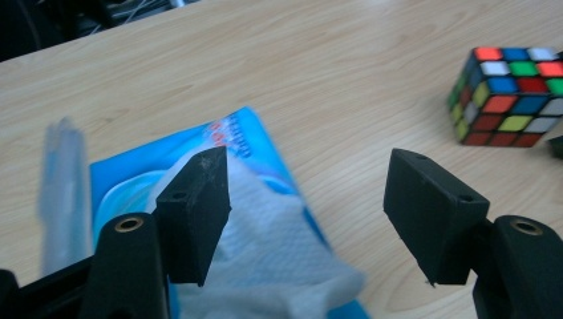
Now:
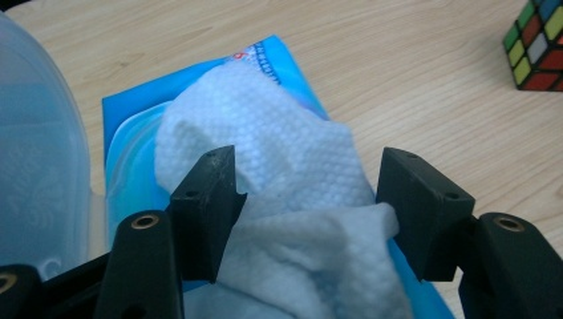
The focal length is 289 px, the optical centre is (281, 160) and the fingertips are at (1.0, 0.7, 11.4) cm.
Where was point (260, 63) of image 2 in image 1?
[234, 133]
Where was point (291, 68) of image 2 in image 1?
[261, 138]
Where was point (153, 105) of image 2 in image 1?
[139, 174]
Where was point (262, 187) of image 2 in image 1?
[234, 254]
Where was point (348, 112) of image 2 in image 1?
[314, 167]
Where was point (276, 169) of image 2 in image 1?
[247, 239]
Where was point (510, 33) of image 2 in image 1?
[451, 96]
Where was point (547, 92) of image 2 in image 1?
[484, 147]
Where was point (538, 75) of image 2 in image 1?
[474, 133]
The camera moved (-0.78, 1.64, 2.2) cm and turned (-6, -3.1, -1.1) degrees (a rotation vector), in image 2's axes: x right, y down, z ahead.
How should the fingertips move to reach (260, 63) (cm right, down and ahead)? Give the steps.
In image 1: (234, 133)
Lens distortion: small
Without the rotation = (234, 133) rotated by (6, 3.1, 1.1) degrees = (250, 102)
Disparity in y = 102 - 63 = 39 px
Pixels from centre = 102 - 160 = -58 px
Depth = (focal length × move down - pixels from centre × move ahead) / disparity = (289 × 1.64 - (-58) × 2.2) / 39 = (473.96 - (-127.6)) / 39 = 601.56 / 39 = 15.4 cm
Right of the camera = (x - centre x) × depth / focal length = (260 - 281) × 15.4 / 289 = -1.1 cm
Down from the camera = (y - centre y) × depth / focal length = (63 - 160) × 15.4 / 289 = -5.2 cm
Offset = (right, down, depth) - fingertips = (-1.1, -5.2, 15.4) - (1.0, 0.7, 11.4) = (-2.1, -5.9, 4.0) cm
Is that point where the fingertips would close? no
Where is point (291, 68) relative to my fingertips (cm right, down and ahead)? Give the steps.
In image 1: (261, 138)
Lens distortion: small
Without the rotation = (261, 138) rotated by (6, 3.1, 1.1) degrees = (277, 107)
Disparity in y = 107 - 68 = 39 px
Pixels from centre = 107 - 160 = -53 px
Depth = (focal length × move down - pixels from centre × move ahead) / disparity = (289 × 1.64 - (-53) × 2.2) / 39 = (473.96 - (-116.6)) / 39 = 590.56 / 39 = 15.1 cm
Right of the camera = (x - centre x) × depth / focal length = (291 - 281) × 15.1 / 289 = 0.5 cm
Down from the camera = (y - centre y) × depth / focal length = (68 - 160) × 15.1 / 289 = -4.8 cm
Offset = (right, down, depth) - fingertips = (0.5, -4.8, 15.1) - (1.0, 0.7, 11.4) = (-0.5, -5.5, 3.7) cm
Is that point where the fingertips would close? no
